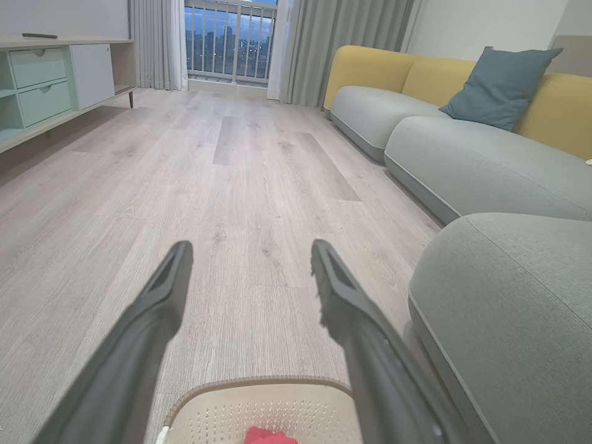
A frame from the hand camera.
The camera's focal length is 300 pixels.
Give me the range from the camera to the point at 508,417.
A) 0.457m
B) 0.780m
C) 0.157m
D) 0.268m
A
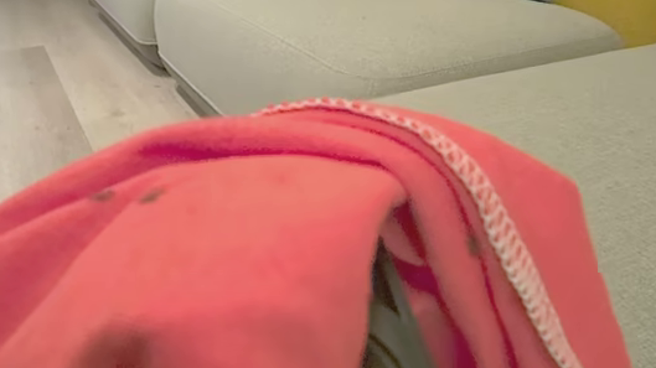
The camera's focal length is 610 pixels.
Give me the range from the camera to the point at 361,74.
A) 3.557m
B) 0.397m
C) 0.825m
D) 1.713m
C
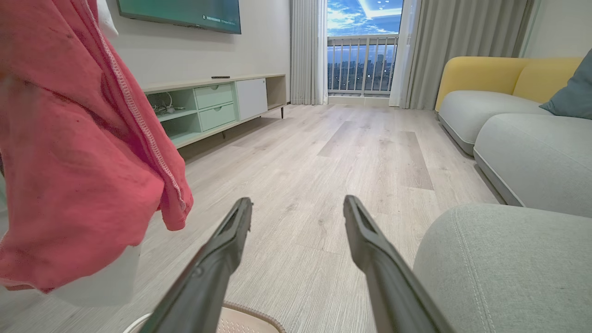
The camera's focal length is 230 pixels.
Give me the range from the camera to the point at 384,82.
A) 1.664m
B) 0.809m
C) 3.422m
C
